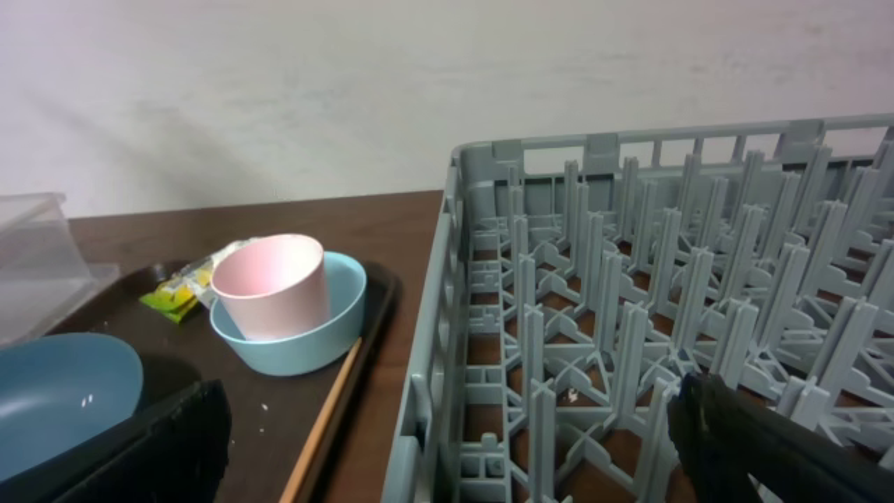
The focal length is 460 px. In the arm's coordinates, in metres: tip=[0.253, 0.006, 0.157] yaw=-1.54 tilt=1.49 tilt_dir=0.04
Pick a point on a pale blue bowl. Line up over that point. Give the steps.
Pale blue bowl: pixel (301, 341)
Where the gripper would land: below the image
Offset right in the image ≈ -0.112 m
Offset up in the image ≈ 0.169 m
Image right, in the arm's axes = (cos(yaw), sin(yaw)) = (cos(-1.54), sin(-1.54)) = (0.031, -1.000)
Image up, in the arm's axes = (-sin(yaw), cos(yaw)) = (1.000, 0.031)
Move = offset right × image right + offset up × image up = -0.112 × (0.031, -1.000) + 0.169 × (1.000, 0.031) = (0.166, 0.117) m
Target = tip + move = (0.253, 0.006) + (0.166, 0.117) = (0.419, 0.123) m
Distance to move = √(0.166² + 0.117²) = 0.203 m
Lined up before moving (within 0.02 m)? 0.203 ≥ 0.02, so no
